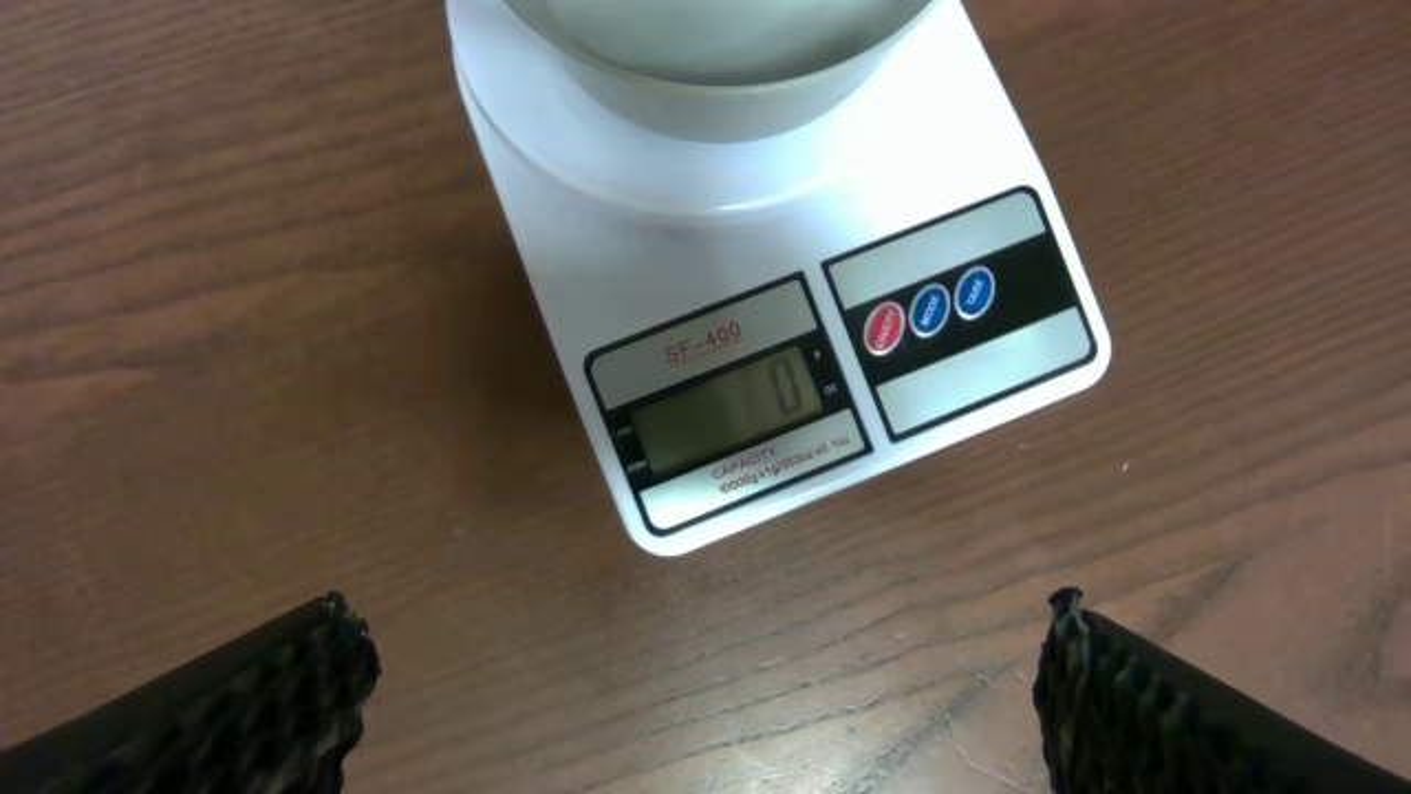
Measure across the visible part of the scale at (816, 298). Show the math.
Actual size: about 14.9 cm
Opposite edges: (535, 290), (1005, 101)
Size in pixels = sqrt((1005 - 535)^2 + (290 - 101)^2) = 507 px
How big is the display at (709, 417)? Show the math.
Actual size: about 5.1 cm
Opposite edges: (641, 446), (810, 377)
Size in pixels = sqrt((810 - 641)^2 + (446 - 377)^2) = 183 px
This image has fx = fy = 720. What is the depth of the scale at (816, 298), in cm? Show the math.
Distance = focal length * actual size / size in pixels = 720 * 14.9 / 507 = 21.2 cm
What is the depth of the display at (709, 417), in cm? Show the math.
Distance = focal length * actual size / size in pixels = 720 * 5.1 / 183 = 20.1 cm
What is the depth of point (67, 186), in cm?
22.9
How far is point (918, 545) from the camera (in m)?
0.21
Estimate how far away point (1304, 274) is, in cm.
22.7
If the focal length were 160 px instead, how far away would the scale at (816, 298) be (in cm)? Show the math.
Distance = focal length * actual size / size in pixels = 160 * 14.9 / 507 = 4.7 cm
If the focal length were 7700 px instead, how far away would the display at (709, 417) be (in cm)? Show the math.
Distance = focal length * actual size / size in pixels = 7700 * 5.1 / 183 = 214.6 cm
